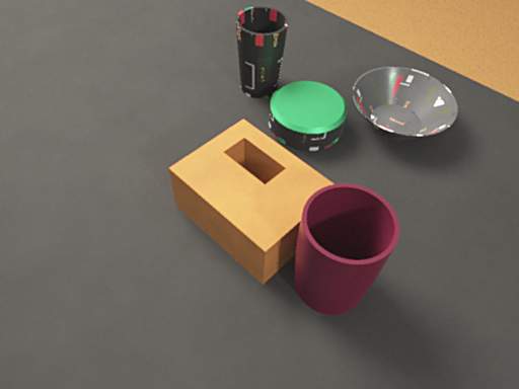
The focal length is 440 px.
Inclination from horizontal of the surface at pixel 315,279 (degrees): 88
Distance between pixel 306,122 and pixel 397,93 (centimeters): 14
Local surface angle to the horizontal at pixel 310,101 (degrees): 0
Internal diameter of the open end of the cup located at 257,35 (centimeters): 5
